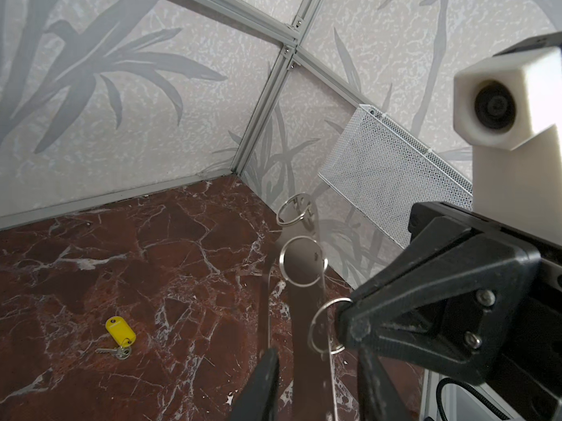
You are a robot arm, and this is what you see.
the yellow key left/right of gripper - Left.
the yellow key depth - 385 mm.
